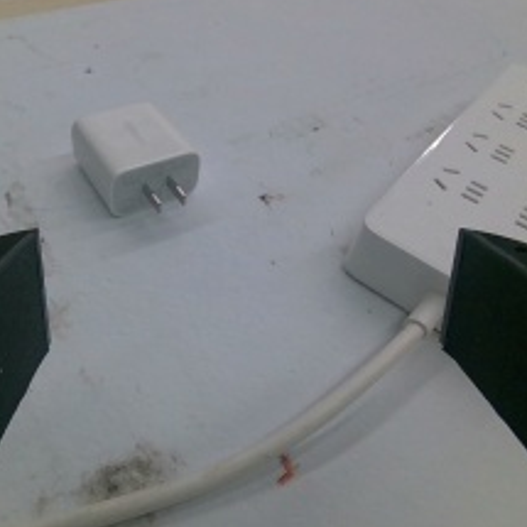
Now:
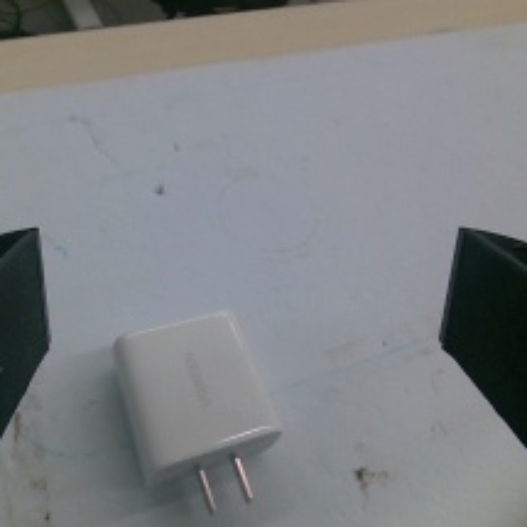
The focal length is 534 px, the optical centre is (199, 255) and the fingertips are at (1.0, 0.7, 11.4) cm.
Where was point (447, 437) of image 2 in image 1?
[322, 175]
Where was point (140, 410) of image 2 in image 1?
[98, 154]
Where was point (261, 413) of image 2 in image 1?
[180, 146]
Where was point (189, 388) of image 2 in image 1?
[129, 138]
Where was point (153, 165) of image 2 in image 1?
[80, 58]
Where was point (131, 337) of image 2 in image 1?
[83, 120]
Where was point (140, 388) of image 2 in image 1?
[95, 142]
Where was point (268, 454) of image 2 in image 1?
[196, 192]
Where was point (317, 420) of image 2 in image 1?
[228, 174]
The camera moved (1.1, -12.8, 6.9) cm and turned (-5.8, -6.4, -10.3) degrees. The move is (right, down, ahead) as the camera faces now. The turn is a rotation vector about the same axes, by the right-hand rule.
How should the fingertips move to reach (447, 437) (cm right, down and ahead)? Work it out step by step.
Same point in image 1: (322, 175)
Lens distortion: small
Corrected for the turn = (322, 175) rotated by (5.8, 6.4, 10.3) degrees = (408, 145)
Parallax in y = 145 - 437 = -292 px
Pixels from centre = 145 - 255 = -110 px
Depth = (focal length × move down - pixels from centre × move ahead) / parallax = (534 × (-12.8) - (-110) × 6.9) / (-292) = (-6835.2 - (-759)) / (-292) = -6076.2 / (-292) = 20.8 cm
Right of the camera ≈ 9.8 cm
Down from the camera ≈ 7.2 cm
Offset = (right, down, depth) - fingertips = (9.8, 7.2, 20.8) - (1.0, 0.7, 11.4) = (8.8, 6.5, 9.4) cm
Between the fingers? no
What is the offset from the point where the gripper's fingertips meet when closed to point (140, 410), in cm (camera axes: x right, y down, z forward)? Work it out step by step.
Same point in image 1: (98, 154)
Lens distortion: small
Corrected for the turn = (98, 154) rotated by (5.8, 6.4, 10.3) degrees = (181, 87)
Parallax in y = 87 - 410 = -323 px
Pixels from centre = 87 - 255 = -168 px
Depth = (focal length × move down - pixels from centre × move ahead) / parallax = (534 × (-12.8) - (-168) × 6.9) / (-323) = (-6835.2 - (-1159.2)) / (-323) = -5676 / (-323) = 17.6 cm
Right of the camera = (x - centre x) × depth / focal length = (140 - 199) × 17.6 / 534 = -1.9 cm
Down from the camera = (y - centre y) × depth / focal length = (410 - 255) × 17.6 / 534 = 5.1 cm
Offset = (right, down, depth) - fingertips = (-1.9, 5.1, 17.6) - (1.0, 0.7, 11.4) = (-2.9, 4.4, 6.2) cm
Between the fingers? no
